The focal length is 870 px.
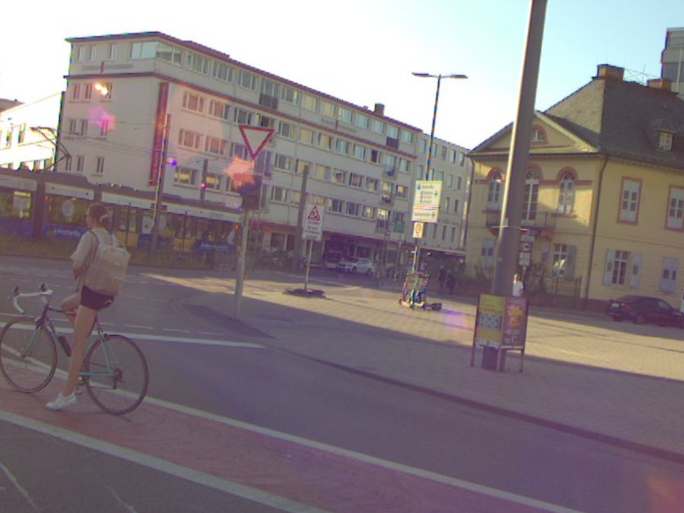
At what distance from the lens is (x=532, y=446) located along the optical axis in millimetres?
9054

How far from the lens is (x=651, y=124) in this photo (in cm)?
5496

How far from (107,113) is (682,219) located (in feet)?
138

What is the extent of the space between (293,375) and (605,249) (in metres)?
42.9

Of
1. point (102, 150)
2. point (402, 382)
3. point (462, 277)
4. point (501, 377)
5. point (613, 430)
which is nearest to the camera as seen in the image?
point (613, 430)

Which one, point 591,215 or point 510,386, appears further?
point 591,215

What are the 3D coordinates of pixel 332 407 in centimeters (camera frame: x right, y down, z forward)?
(-11, 161, 964)

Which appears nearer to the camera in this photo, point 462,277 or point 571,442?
point 571,442

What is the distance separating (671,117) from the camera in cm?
5762

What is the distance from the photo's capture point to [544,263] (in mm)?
53409

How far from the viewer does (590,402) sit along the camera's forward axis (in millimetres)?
12474

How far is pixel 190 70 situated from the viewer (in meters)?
68.1

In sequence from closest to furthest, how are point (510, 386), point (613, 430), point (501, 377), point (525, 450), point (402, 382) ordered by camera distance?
point (525, 450), point (613, 430), point (402, 382), point (510, 386), point (501, 377)

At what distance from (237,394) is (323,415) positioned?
44.2 inches

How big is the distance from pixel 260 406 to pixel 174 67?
199 feet

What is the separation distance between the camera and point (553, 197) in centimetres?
5336

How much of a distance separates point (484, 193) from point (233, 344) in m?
44.8

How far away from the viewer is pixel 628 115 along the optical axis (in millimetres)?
55745

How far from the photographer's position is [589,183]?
169 feet

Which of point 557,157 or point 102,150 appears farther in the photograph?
point 102,150

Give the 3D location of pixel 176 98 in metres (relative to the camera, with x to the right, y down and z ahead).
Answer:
(-12.83, -11.72, 66.75)

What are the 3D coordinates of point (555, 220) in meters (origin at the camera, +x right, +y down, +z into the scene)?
(12.79, -2.04, 52.94)

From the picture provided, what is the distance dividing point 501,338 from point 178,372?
632 cm
